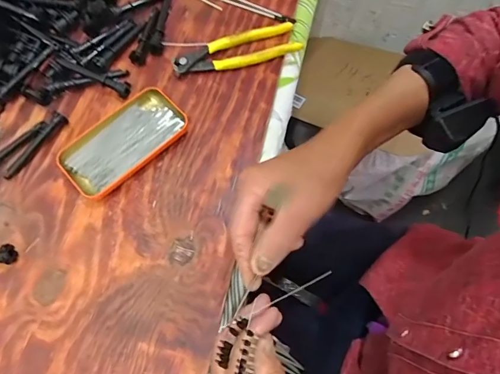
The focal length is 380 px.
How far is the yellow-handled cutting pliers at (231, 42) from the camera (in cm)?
48.7
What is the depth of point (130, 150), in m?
0.427
